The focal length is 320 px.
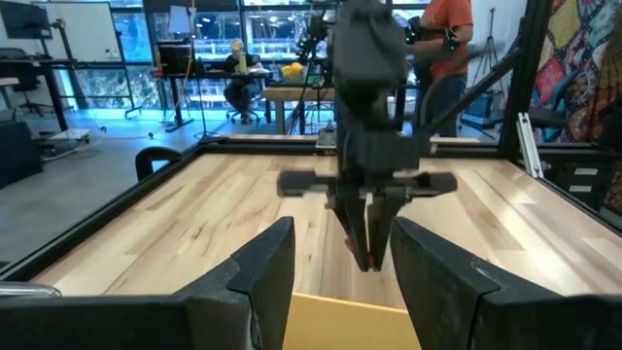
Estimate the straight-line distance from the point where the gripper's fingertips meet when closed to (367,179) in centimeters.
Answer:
20.6

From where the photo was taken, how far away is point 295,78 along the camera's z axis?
2.118 metres

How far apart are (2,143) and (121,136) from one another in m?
1.363

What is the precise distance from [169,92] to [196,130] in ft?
2.103

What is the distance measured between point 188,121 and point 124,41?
1191mm

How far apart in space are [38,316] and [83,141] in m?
4.589

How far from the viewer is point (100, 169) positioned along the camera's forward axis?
10.482 ft

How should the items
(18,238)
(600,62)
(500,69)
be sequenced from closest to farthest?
(500,69) → (18,238) → (600,62)

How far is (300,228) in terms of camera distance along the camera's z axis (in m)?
0.454

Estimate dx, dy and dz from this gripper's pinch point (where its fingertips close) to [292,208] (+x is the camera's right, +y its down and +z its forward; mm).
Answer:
(-46, 30, 402)

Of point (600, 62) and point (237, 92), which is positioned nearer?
point (600, 62)

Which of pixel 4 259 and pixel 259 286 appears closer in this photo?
pixel 259 286

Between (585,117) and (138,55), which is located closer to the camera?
(585,117)

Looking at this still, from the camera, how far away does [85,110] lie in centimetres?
423.4

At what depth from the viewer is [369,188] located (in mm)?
316

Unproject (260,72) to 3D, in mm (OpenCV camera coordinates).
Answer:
(-613, -1219, 3623)

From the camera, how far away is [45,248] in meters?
0.384

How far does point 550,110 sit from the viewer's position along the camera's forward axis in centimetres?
264.7

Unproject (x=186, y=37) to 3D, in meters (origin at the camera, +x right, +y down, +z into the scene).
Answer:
(-1.553, -1.709, 3.794)

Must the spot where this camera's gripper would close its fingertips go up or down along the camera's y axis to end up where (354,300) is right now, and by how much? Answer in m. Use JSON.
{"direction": "down", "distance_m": 0.107}

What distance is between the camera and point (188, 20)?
12.229 ft

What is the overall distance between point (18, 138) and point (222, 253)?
3723 millimetres

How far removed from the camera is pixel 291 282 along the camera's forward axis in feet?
0.312

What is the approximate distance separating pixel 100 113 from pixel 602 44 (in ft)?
17.674

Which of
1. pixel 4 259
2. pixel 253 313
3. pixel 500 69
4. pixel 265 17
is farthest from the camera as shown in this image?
pixel 265 17

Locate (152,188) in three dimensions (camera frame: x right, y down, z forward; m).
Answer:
(-0.300, 0.018, 0.580)

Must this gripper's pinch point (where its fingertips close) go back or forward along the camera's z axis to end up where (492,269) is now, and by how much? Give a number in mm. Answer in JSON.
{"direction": "back", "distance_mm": 42}
